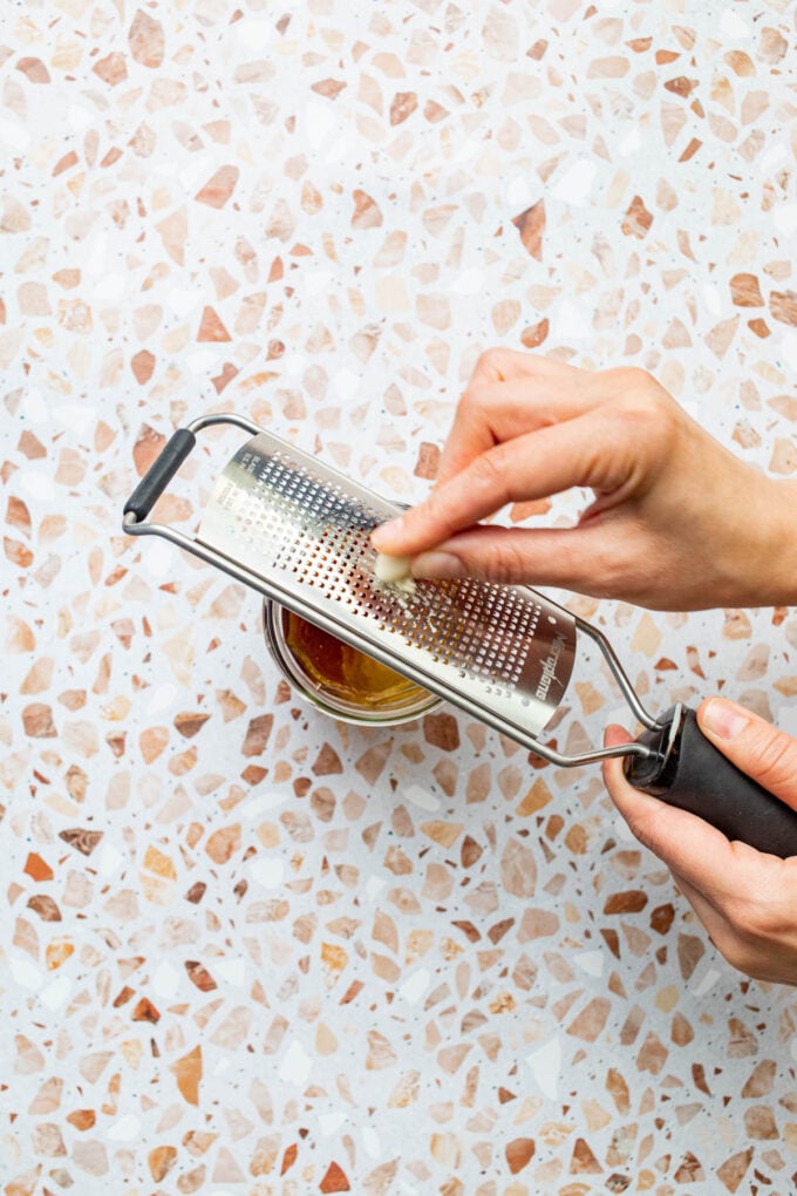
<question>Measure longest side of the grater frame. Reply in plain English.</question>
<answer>Measured along its longest side, the grater frame is about 19.3 centimeters.</answer>
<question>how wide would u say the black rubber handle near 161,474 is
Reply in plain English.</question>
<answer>A gripper closing on the black rubber handle near 161,474 needs an opening of about 0.8 centimeters.</answer>
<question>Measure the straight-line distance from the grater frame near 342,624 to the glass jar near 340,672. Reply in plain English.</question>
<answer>As the crow flies, the grater frame near 342,624 to the glass jar near 340,672 is 6.5 centimeters.</answer>
